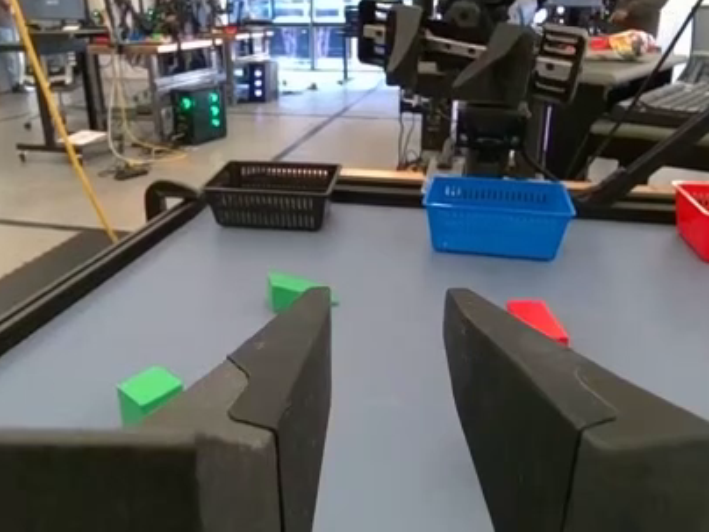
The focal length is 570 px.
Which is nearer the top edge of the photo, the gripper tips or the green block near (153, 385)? The gripper tips
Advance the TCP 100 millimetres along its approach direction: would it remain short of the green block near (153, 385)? Yes
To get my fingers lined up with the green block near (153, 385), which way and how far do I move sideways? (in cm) Left 12.5 centimetres
